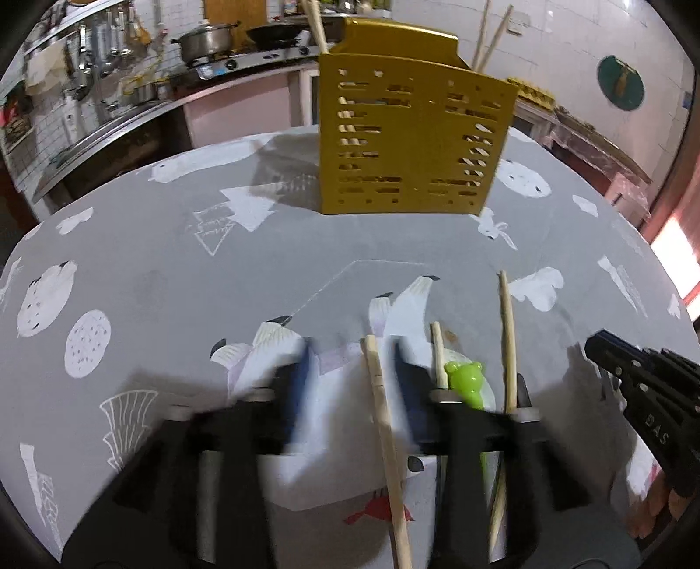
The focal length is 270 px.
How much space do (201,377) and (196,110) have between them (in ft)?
3.338

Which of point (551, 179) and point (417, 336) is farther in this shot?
point (551, 179)

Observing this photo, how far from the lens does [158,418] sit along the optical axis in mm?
110

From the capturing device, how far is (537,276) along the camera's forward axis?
189 millimetres

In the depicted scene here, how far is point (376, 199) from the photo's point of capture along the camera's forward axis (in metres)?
0.215

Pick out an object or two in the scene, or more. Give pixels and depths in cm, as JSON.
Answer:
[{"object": "wooden chopstick", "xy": [385, 433], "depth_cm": 11.9}, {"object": "green bear-handled utensil", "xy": [466, 381], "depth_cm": 12.7}, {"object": "yellow slotted utensil holder", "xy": [411, 140], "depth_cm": 17.7}, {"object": "longer chopstick", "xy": [508, 333], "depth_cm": 15.3}]

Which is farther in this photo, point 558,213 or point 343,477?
point 558,213

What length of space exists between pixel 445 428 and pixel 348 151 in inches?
7.07

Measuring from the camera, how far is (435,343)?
0.493ft

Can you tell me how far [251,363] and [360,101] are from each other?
0.581 ft

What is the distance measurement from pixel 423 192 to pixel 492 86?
0.110 meters

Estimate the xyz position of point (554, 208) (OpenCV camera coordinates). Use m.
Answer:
(0.258, -0.090, 0.262)

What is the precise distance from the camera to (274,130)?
1134mm

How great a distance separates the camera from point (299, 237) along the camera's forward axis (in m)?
0.202

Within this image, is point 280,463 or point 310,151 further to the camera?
point 310,151

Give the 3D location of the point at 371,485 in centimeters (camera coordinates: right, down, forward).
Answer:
(1.0, 9.9, 10.2)

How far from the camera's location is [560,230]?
23.4 centimetres

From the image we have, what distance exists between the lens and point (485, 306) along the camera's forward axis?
0.169 m
